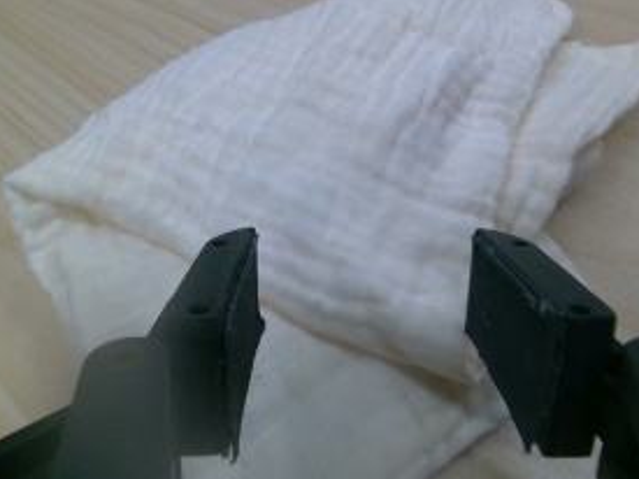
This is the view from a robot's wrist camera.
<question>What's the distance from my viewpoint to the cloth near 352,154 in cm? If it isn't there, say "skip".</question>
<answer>The estimated depth of the cloth near 352,154 from the camera is 12.8 cm.</answer>
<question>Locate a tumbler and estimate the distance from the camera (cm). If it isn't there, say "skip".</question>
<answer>skip</answer>
